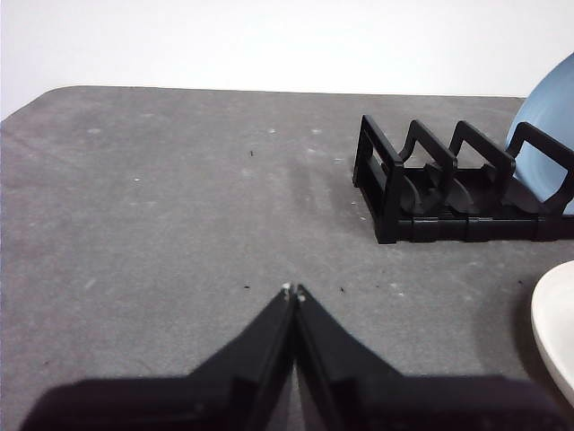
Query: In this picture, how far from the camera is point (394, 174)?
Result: 32.9cm, roughly.
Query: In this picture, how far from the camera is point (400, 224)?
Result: 35.9cm, roughly.
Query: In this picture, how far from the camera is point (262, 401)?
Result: 7.7cm, roughly.
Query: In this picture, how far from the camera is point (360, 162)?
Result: 43.8cm, roughly.
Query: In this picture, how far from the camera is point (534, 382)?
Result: 24.9cm, roughly.
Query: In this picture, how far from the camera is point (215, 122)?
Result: 59.4cm, roughly.
